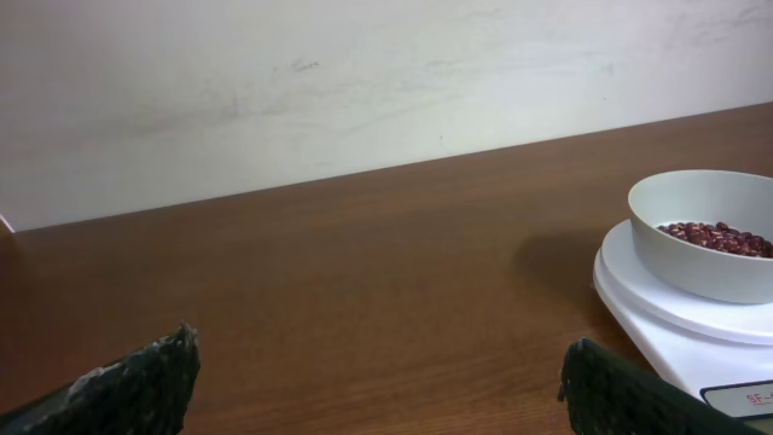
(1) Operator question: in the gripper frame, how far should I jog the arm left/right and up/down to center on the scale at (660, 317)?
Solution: Right 18.6 centimeters, down 10.4 centimeters
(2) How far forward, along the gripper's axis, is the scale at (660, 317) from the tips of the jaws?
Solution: About 13.7 centimeters
